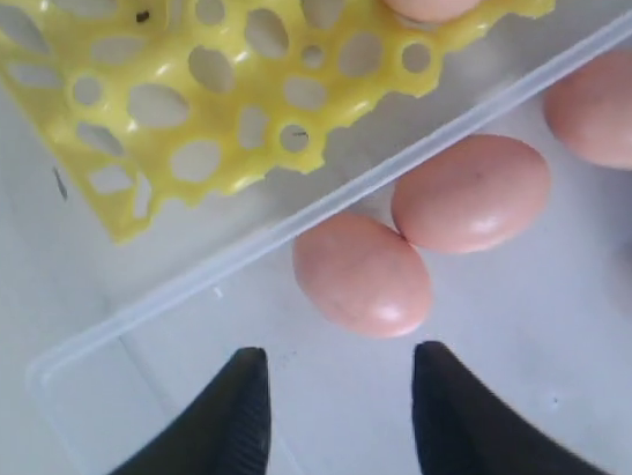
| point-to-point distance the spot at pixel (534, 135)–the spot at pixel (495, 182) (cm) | 5.4 |
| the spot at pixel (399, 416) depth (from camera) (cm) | 25.7 |
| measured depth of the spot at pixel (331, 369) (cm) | 25.4 |
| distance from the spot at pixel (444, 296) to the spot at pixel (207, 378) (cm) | 11.1 |
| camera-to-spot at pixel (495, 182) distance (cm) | 19.8 |
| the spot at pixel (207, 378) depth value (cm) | 25.5 |
